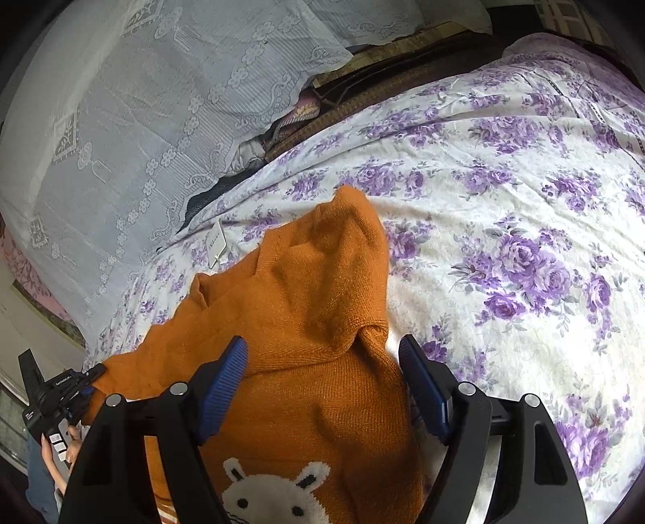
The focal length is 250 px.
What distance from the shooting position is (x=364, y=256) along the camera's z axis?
0.15 m

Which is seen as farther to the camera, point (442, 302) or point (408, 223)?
point (408, 223)

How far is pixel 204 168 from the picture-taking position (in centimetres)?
54.5

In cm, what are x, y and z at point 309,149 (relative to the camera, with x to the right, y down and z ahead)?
(-2.0, -17.1, 31.0)

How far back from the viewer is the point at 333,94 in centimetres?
44.6

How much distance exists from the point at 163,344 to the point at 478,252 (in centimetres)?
33.6

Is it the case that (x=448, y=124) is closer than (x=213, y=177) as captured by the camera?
Yes

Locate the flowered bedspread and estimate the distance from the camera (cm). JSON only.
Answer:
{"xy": [524, 210], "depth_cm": 11.8}

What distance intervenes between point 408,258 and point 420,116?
0.17m

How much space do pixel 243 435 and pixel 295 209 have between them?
0.23m

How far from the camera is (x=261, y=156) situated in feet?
1.77

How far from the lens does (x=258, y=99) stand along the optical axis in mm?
425

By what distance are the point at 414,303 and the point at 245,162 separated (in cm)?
55.7

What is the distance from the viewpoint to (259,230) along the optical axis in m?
0.31

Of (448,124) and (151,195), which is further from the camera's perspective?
(151,195)

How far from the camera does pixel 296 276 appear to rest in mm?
197

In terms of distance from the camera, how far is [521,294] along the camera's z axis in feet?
0.32

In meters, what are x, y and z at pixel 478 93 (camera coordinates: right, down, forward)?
(0.171, -0.201, 0.179)
